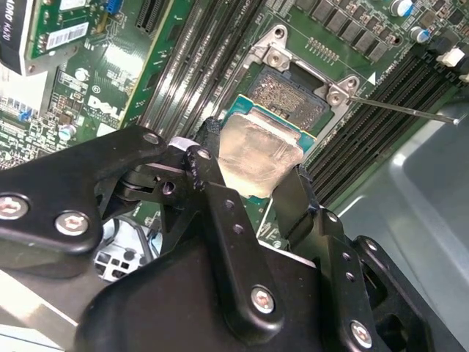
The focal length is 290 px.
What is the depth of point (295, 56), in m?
0.172
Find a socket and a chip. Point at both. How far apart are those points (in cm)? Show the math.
Socket: pixel (289, 91), depth ≈ 18.3 cm
Chip: pixel (260, 150), depth ≈ 14.3 cm
Gap in the image plane ≈ 4.6 cm
Depth gap = 18.3 − 14.3 = 4.0 cm
Straight-line distance = √(gap in the image plane² + depth gap²) = √(4.6² + 4.0²) = 6.1 cm
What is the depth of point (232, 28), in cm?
16.4
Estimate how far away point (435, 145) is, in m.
0.189
